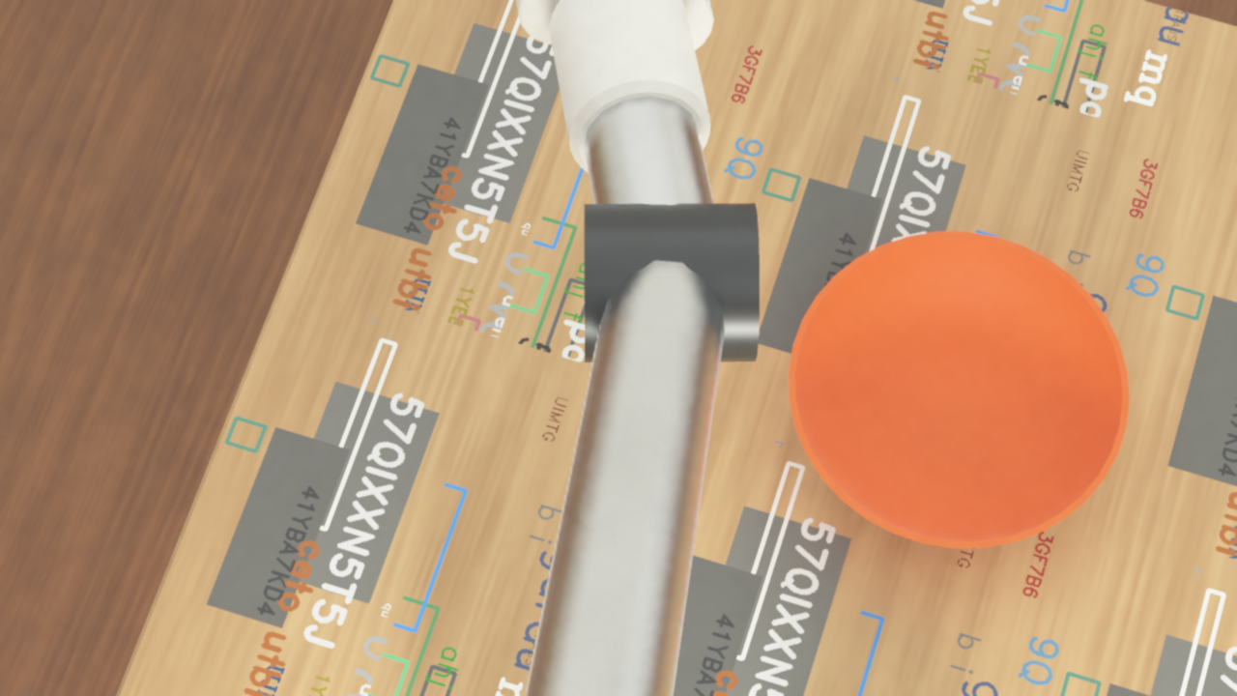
<question>What's the range from the camera to the bowl near (959, 390)? [centimetres]</question>
<answer>Approximately 132 cm.</answer>
<question>Which sits in front relative to the camera, the point at (667, 419) or the point at (357, 503)?</question>
<answer>The point at (667, 419).</answer>
<question>Is the point at (1116, 379) less than 64 cm from the camera? Reply YES or NO.</question>
<answer>NO.</answer>
<question>i need the depth for the point at (359, 543)
[centimetres]</question>
<answer>Approximately 129 cm.</answer>
<question>Need depth of the point at (183, 91) from the camera. [centimetres]</question>
<answer>Approximately 213 cm.</answer>
<question>How far away does the point at (410, 300) sit from the point where this was shot? [centimetres]</question>
<answer>Approximately 134 cm.</answer>
